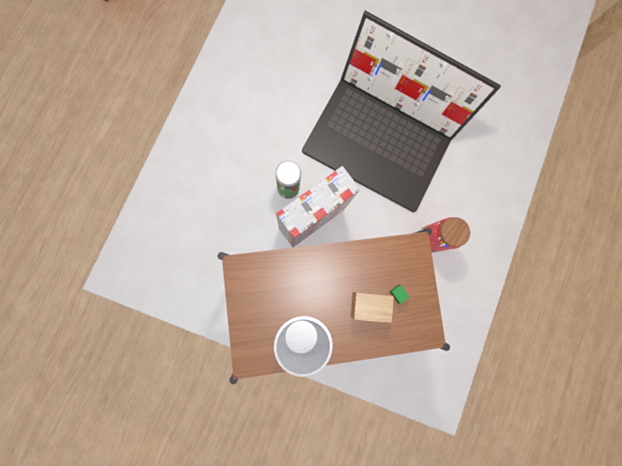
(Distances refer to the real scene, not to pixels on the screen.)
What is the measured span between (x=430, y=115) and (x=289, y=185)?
0.396 meters

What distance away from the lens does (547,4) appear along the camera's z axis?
1.000 metres

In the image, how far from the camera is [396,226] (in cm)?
90.2

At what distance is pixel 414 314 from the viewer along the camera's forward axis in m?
0.620

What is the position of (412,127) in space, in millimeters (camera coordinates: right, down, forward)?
(252, -261, 921)

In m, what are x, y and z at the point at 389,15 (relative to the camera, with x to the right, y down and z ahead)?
(0.206, -0.563, 0.967)

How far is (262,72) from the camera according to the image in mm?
928

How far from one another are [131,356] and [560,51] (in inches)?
75.41

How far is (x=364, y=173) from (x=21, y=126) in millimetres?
1730

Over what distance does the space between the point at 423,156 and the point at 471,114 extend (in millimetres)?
141

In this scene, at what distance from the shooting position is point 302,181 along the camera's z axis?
35.48 inches

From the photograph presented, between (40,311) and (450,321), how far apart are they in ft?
5.620

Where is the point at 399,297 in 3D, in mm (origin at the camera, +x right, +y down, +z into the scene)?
(145, 105, 604)

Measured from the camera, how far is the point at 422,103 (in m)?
0.868

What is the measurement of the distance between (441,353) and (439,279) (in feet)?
0.566

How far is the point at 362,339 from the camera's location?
24.02 inches

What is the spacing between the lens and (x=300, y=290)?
0.614 m

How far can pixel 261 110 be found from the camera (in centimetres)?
91.6
